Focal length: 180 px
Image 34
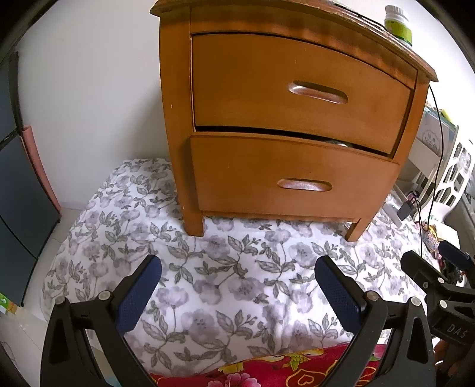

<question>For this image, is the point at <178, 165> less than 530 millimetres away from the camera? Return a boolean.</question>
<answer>True</answer>
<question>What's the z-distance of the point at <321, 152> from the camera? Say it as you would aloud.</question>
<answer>Two hundred thirty-four millimetres.</answer>
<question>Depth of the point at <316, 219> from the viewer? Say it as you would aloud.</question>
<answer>Three hundred fifty-three millimetres.</answer>
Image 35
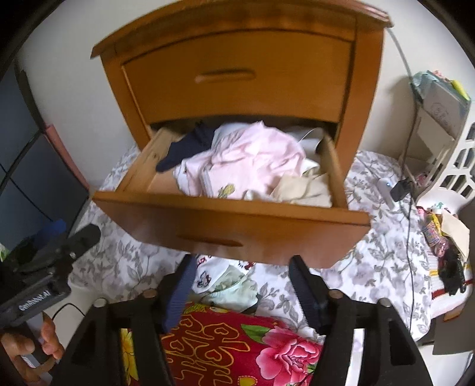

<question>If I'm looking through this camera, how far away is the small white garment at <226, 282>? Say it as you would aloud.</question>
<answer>Three hundred thirty-five millimetres.</answer>
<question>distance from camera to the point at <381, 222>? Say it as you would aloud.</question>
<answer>Four hundred twenty millimetres.</answer>
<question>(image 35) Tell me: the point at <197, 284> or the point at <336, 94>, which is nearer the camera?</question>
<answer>The point at <336, 94>.</answer>
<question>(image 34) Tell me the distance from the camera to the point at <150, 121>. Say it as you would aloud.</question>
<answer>Seven hundred forty-nine millimetres.</answer>
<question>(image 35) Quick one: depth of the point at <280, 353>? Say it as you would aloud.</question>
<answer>One hundred ninety-eight millimetres.</answer>
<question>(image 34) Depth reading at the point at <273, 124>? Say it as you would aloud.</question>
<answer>Two hundred fifty millimetres.</answer>
